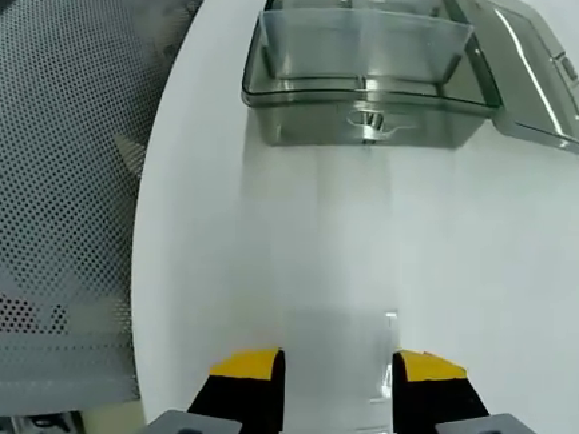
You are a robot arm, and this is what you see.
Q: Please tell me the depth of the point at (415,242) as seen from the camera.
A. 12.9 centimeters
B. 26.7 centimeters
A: A
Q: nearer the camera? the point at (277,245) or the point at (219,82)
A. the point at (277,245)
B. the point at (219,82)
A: A
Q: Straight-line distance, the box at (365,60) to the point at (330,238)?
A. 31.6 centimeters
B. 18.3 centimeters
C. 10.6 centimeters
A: C
